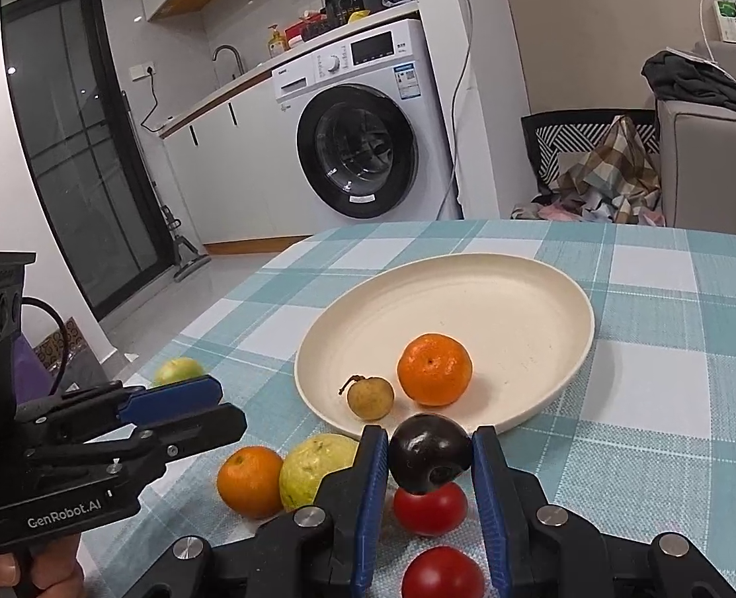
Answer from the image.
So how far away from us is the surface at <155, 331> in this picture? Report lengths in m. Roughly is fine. about 1.9 m
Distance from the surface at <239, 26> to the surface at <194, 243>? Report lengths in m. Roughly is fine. about 1.7 m
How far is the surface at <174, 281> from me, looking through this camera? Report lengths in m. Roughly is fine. about 2.5 m
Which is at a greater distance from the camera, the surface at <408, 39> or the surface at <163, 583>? the surface at <408, 39>
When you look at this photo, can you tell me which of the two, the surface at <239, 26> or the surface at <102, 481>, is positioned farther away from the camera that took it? the surface at <239, 26>
